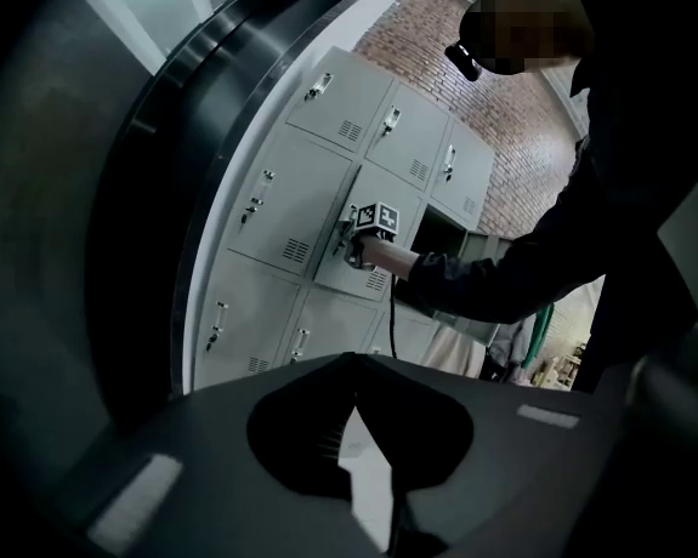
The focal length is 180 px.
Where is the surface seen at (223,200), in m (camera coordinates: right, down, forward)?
(-0.390, -0.237, 0.481)

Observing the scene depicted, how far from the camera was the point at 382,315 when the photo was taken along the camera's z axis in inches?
27.15

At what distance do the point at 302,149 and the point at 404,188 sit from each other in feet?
1.235

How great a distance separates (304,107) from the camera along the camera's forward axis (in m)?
0.465

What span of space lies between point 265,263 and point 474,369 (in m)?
1.280

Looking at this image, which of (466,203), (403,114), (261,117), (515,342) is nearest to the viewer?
(261,117)

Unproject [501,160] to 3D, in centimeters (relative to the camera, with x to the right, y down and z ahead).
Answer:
(140.4, -108.3, 117.3)

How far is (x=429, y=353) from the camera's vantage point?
1043 mm

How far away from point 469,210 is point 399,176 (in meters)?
0.372

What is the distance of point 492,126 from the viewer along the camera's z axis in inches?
42.79

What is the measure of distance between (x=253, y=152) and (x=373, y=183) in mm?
408

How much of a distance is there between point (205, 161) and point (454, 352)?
137.8 centimetres

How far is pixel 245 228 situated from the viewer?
516 mm

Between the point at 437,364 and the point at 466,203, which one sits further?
the point at 437,364

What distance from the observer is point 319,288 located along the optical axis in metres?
0.609

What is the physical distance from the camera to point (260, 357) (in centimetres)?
61.2

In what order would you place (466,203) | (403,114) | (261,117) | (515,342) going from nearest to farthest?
(261,117) → (403,114) → (466,203) → (515,342)

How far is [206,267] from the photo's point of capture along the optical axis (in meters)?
0.515

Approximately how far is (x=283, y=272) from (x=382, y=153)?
0.534 metres

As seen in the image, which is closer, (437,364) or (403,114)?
(403,114)

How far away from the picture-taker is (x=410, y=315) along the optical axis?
0.728 m

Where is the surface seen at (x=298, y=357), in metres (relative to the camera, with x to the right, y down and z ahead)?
(-0.189, 0.290, 0.645)

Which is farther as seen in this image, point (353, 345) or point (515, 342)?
point (515, 342)
